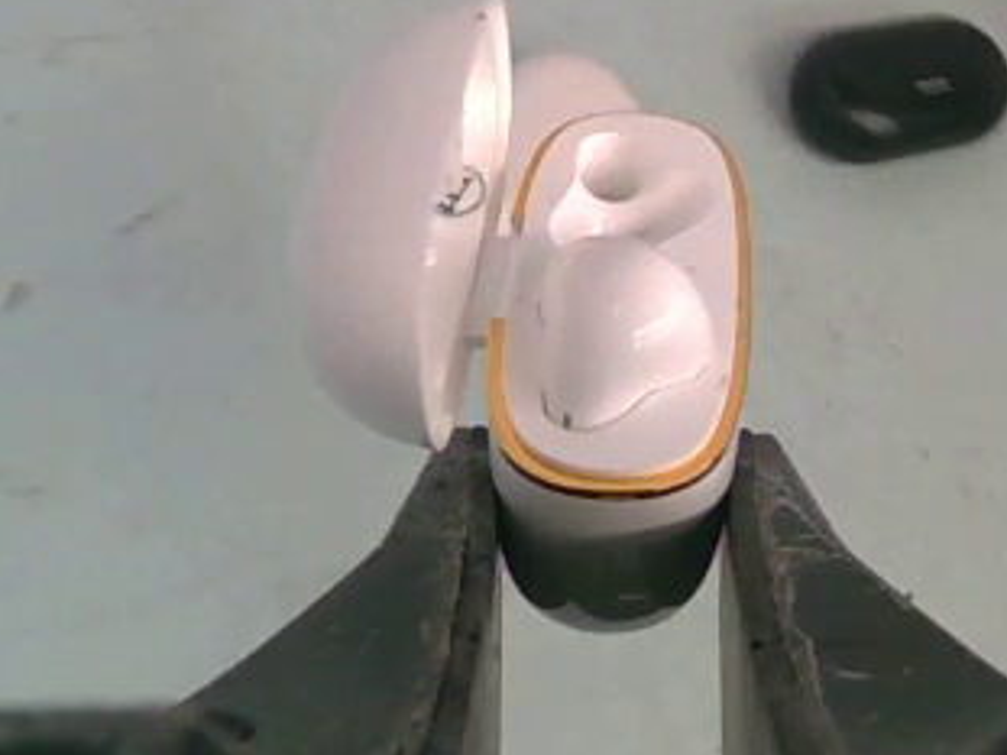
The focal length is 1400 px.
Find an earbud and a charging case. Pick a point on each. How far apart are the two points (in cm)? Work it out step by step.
Earbud: pixel (629, 341), depth ≈ 11.5 cm
Charging case: pixel (526, 212), depth ≈ 13.1 cm
Offset in the image plane ≈ 1.5 cm
Depth offset = 13.1 - 11.5 = 1.6 cm
Total distance = √(offset in the image plane² + depth offset²) = √(1.5² + 1.6²) = 2.2 cm
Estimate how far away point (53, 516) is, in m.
0.27
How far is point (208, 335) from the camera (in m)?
0.30
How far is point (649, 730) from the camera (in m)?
0.29
